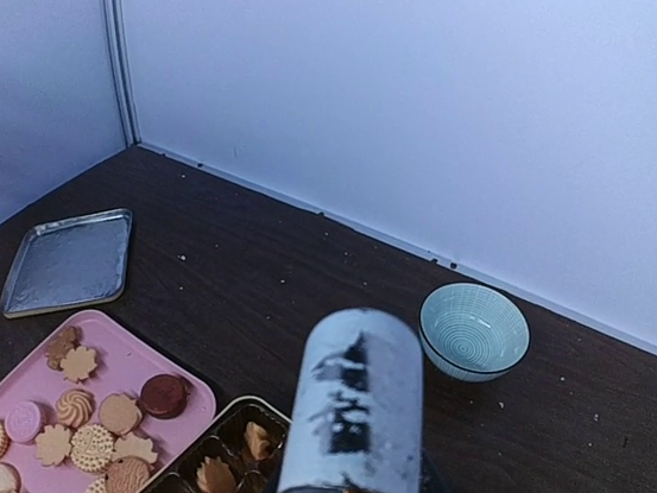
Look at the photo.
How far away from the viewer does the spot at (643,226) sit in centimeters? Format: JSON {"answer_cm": 35.8}
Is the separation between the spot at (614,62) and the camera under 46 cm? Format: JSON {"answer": true}
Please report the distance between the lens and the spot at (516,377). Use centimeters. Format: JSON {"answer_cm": 37.6}
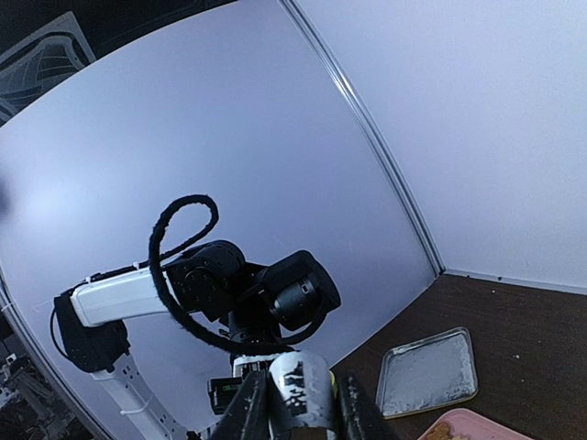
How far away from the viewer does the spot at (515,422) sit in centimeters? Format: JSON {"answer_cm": 29.4}
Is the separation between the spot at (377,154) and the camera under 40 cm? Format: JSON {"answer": false}
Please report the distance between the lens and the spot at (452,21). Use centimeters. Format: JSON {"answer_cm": 42.0}
